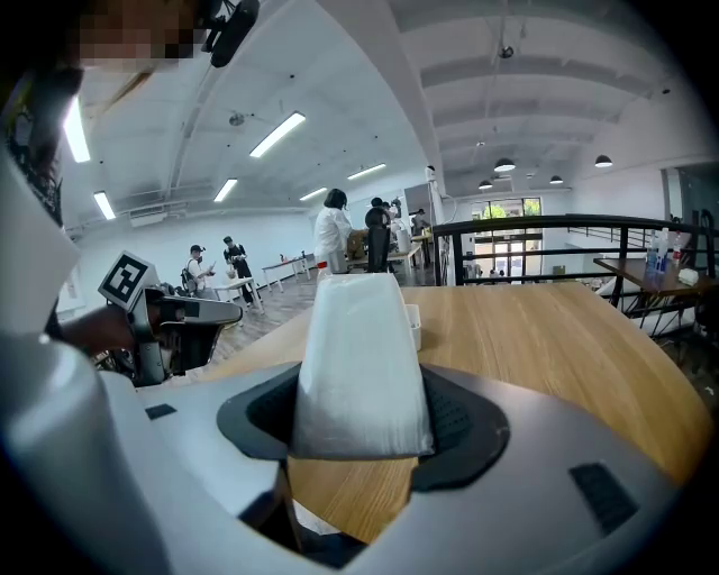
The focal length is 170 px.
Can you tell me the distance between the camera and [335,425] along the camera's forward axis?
0.198 feet

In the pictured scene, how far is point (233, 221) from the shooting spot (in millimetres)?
4299

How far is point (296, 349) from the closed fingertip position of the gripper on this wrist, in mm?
428

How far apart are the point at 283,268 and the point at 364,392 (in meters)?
5.967

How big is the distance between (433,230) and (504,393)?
46.92 inches

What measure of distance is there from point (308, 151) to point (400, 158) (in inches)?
101.41

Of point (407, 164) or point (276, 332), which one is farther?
point (407, 164)

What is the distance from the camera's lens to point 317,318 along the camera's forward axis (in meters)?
0.088

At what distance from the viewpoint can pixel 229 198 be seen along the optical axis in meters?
4.114

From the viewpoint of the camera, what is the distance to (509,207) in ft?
12.407

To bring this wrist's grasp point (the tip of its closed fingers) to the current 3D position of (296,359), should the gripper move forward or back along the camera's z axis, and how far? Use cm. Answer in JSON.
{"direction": "forward", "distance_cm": 31.4}

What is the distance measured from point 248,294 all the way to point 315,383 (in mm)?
4341

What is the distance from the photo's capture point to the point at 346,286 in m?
0.098

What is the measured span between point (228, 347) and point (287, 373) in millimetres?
2809

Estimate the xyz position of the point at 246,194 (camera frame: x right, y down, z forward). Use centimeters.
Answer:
(-363.1, -281.8, 445.7)

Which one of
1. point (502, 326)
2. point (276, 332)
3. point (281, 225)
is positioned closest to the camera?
point (502, 326)

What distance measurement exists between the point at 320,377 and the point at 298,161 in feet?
17.464

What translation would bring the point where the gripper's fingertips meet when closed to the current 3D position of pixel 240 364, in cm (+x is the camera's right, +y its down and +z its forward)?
(-35.0, 18.9, 31.1)

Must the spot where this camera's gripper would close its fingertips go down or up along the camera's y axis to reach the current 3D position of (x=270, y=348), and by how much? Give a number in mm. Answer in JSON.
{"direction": "down", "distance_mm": 156}

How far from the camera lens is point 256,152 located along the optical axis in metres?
2.144

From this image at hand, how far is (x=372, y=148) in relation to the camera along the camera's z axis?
396.9 cm

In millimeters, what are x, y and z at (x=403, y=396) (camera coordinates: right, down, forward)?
(19, 50, 65)

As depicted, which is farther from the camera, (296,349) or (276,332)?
(276,332)

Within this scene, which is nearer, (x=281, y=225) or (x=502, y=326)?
(x=502, y=326)

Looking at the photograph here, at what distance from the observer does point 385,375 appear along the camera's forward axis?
0.227 feet

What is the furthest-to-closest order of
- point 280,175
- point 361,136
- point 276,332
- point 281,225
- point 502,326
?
point 281,225 → point 280,175 → point 361,136 → point 276,332 → point 502,326

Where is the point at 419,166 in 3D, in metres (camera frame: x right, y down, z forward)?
(1.758, -3.493, 4.361)
